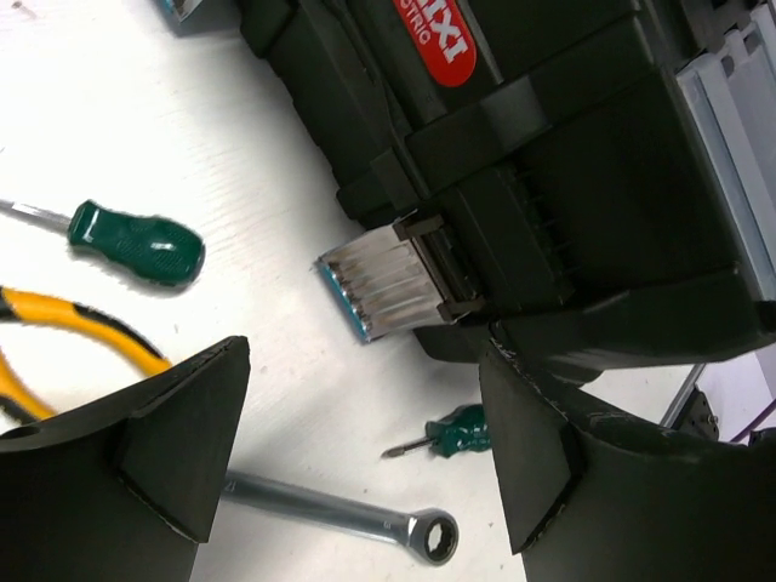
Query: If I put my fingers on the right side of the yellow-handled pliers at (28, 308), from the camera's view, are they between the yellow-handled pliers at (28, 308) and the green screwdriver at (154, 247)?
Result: yes
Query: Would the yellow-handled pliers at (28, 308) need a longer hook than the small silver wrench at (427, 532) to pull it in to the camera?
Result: no
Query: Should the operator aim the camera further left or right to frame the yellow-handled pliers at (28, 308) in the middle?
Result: left
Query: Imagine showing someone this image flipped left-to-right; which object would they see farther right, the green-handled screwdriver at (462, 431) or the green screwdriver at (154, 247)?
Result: the green screwdriver
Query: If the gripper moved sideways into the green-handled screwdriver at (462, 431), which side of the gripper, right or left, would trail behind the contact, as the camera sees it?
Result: left
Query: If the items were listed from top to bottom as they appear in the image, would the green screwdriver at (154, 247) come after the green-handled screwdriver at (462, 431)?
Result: no
